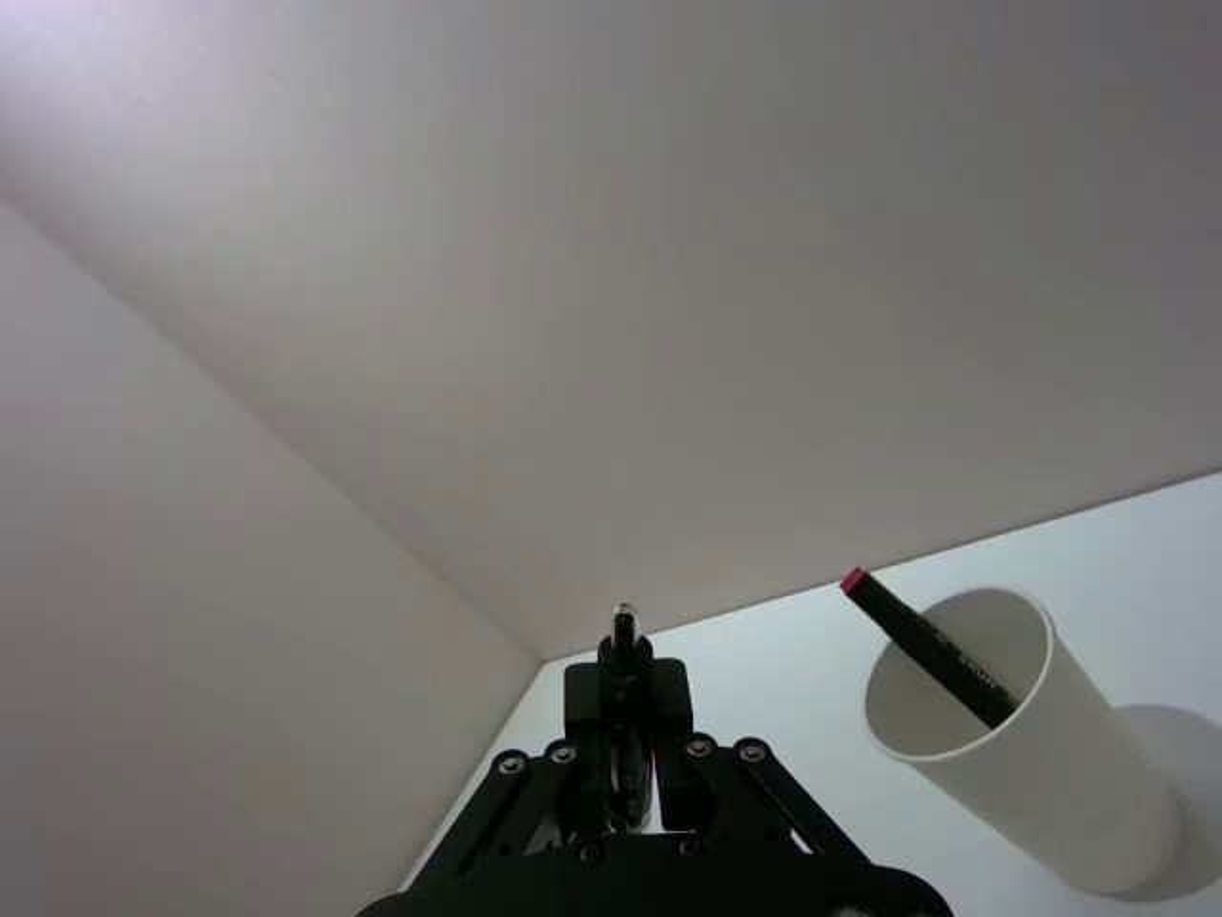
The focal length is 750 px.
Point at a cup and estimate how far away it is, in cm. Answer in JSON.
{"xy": [1058, 778], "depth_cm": 27.7}
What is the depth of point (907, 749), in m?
0.318
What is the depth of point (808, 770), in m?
0.504
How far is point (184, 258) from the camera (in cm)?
76.7
